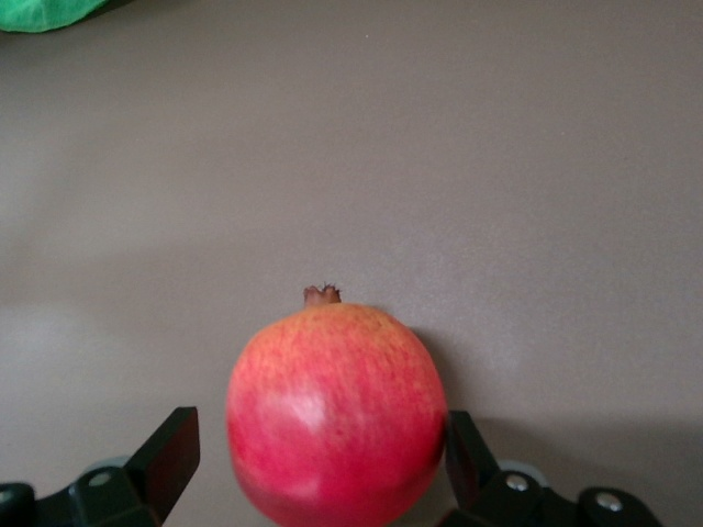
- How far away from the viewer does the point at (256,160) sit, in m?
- 0.249 m
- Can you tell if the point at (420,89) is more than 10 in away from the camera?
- nope
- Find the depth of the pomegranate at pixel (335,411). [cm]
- 12.3 cm
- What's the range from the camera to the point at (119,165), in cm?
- 29.3 cm
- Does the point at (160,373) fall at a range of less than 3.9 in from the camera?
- nope
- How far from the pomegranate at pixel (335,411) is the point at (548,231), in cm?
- 12.0 cm
